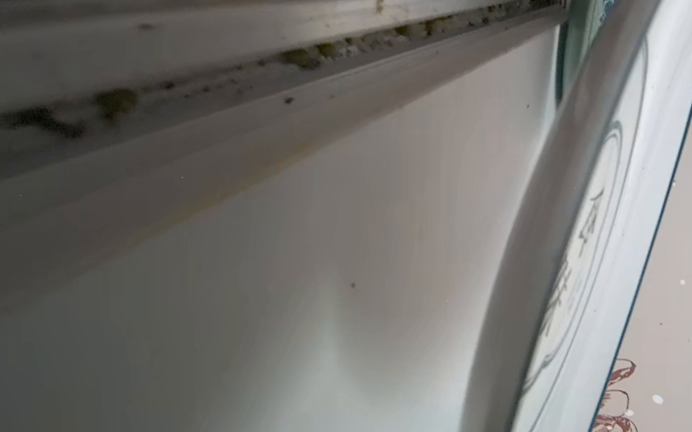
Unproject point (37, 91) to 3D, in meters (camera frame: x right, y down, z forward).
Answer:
(-0.040, -0.016, 0.077)

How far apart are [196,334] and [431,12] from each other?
0.381 ft

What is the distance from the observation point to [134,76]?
8.6 cm

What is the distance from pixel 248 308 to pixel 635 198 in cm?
11.8

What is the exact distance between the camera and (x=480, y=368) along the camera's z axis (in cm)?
7.4

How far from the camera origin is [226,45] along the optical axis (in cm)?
9.9

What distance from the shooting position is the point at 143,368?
7.9 cm

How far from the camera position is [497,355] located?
7.1 centimetres

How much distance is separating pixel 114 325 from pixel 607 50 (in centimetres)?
8.1

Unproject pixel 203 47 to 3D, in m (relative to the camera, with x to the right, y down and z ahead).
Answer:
(-0.024, -0.028, 0.095)

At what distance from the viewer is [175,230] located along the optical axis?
0.253 ft

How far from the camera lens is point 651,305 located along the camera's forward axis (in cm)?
44.8

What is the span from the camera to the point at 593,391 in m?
0.17

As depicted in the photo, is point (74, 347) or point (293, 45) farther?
point (293, 45)

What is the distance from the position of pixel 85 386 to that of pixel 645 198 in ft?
0.51

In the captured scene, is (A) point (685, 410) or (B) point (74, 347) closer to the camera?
(B) point (74, 347)

